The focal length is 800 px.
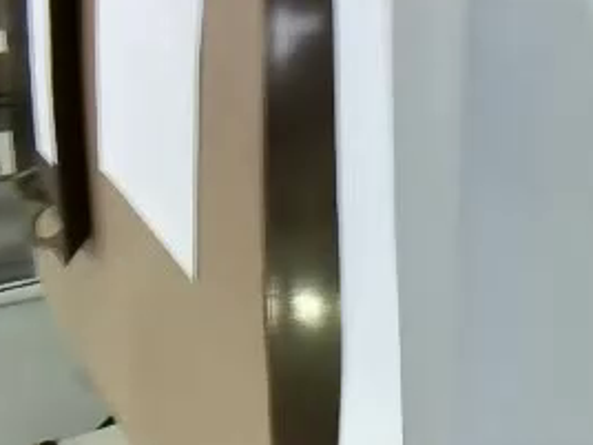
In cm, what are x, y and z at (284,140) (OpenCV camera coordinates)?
(-0.5, -3.0, 29.0)

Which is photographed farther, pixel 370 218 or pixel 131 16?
pixel 131 16

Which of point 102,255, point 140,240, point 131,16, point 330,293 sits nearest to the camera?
point 330,293

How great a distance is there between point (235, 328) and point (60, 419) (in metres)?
5.056

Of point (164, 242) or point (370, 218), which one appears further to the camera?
point (164, 242)

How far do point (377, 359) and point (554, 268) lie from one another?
111 mm

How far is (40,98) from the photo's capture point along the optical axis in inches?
32.78

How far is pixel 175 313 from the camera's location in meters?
0.519

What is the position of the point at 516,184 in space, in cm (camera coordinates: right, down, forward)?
(5.9, -1.1, 20.9)

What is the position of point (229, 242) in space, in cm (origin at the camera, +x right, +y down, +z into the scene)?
(-3.5, 1.0, 41.5)

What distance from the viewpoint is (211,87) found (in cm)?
40.8

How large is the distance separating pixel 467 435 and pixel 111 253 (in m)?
0.464

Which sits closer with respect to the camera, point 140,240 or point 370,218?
point 370,218

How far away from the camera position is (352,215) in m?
0.291

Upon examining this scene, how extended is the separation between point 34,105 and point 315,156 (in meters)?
0.662

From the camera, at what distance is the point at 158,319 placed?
561 mm

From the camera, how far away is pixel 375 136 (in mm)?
272

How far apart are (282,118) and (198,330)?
228 mm

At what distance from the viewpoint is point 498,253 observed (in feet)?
0.718

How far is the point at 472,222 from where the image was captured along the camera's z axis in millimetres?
227

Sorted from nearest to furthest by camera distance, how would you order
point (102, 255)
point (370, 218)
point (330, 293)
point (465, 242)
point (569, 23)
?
point (569, 23) → point (465, 242) → point (370, 218) → point (330, 293) → point (102, 255)

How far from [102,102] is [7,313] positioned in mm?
4617

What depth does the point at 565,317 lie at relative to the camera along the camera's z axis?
0.198 m
